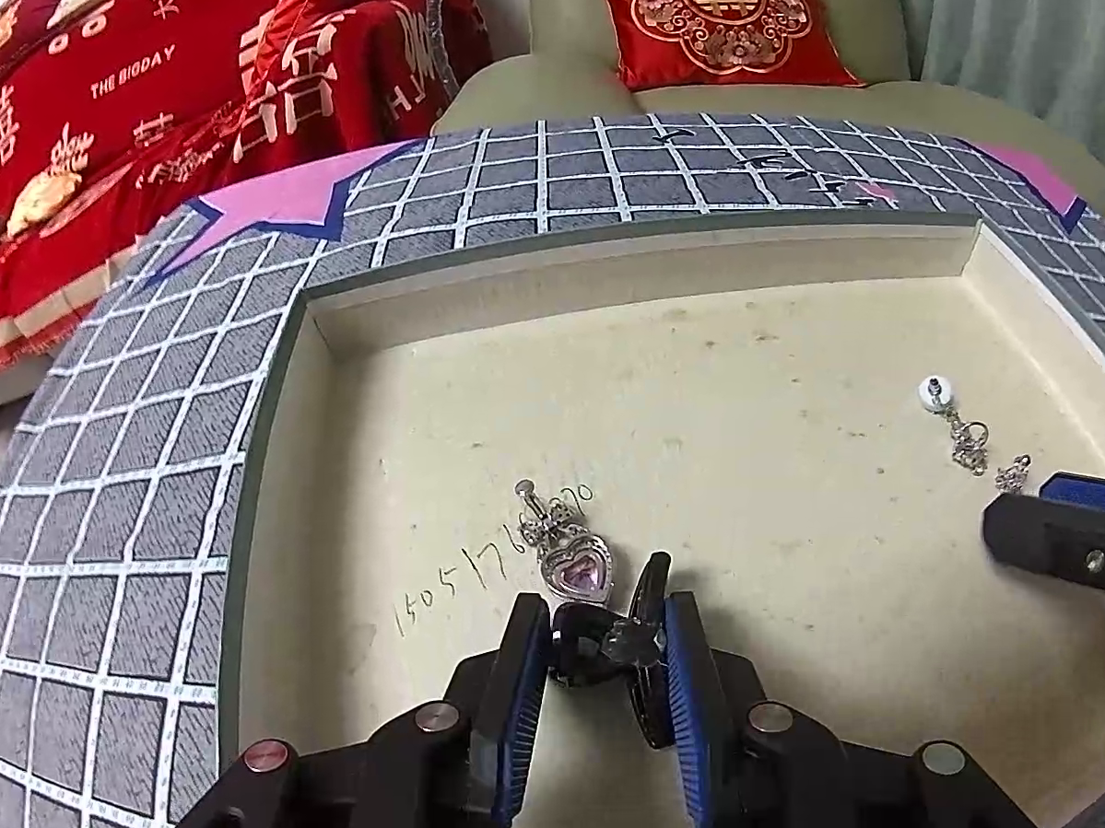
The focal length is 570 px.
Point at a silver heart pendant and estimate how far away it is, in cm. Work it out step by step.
Position in the image: (578, 567)
Edges: (539, 568), (612, 568)
Span in pixels = 612 − 539 = 73 px
True span ≈ 1.8 cm
Distance = focal length × true span ÷ span in pixels = 570 × 1.8 ÷ 73 = 14.1 cm
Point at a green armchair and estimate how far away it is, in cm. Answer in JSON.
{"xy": [562, 35], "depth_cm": 79.8}
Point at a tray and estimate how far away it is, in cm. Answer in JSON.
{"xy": [716, 385], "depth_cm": 18.0}
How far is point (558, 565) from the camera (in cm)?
13.6
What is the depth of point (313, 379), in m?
0.170
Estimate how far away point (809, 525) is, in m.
0.148
